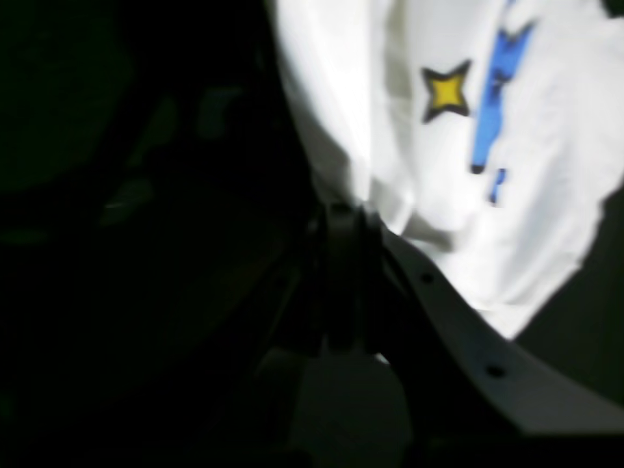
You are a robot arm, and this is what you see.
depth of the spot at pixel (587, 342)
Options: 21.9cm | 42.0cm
42.0cm
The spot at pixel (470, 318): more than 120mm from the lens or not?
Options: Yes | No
No
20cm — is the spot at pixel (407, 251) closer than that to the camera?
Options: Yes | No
Yes
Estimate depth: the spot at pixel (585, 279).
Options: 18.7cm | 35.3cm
35.3cm
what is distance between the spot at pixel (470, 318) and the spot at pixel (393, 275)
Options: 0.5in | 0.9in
0.9in
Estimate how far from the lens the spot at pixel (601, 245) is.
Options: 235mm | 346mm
346mm
